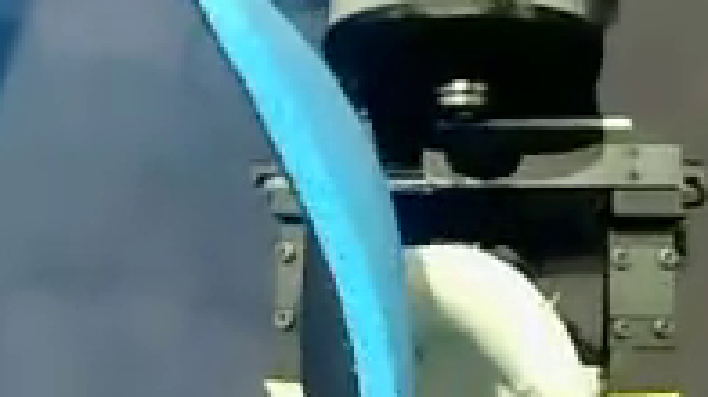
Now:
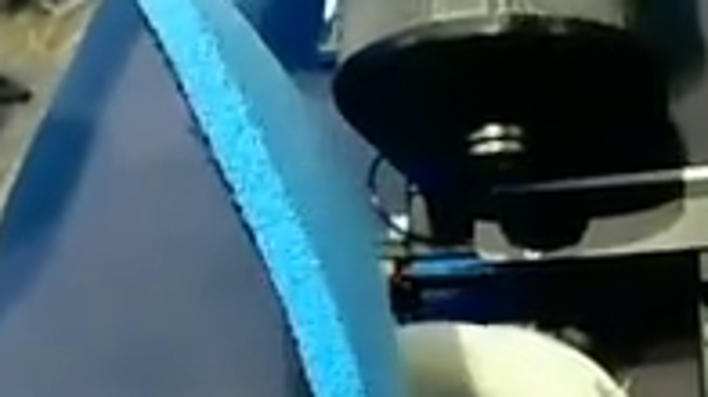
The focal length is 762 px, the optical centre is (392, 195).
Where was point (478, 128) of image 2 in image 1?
[447, 83]
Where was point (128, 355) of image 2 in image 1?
[62, 255]
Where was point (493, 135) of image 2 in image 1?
[459, 89]
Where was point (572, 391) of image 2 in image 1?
[507, 306]
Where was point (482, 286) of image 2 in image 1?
[424, 203]
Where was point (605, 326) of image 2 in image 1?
[529, 243]
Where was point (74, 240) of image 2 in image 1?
[0, 139]
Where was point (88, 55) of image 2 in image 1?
out of view
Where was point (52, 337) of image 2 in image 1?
out of view
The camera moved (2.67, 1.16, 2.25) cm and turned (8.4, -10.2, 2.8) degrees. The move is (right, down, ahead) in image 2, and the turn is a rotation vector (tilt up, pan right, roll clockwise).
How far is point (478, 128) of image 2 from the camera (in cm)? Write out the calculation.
Match in image 1: (447, 83)
Lens distortion: small
With the camera's turn undone = (447, 83) rotated by (-8.4, 10.2, -2.8) degrees = (582, 188)
Shift in x = 582 - 478 = 104 px
Pixels from centre = 582 - 392 = 190 px
Depth = (focal length * move right - pixels from centre * move ahead) / shift = (762 * 2.67 - 190 * 2.25) / 104 = (2034.54 - 427.5) / 104 = 1607.04 / 104 = 15.5 cm
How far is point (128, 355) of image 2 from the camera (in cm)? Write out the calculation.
Match in image 1: (62, 255)
Lens distortion: too large to triangulate
Depth by eye ~ 31.4 cm
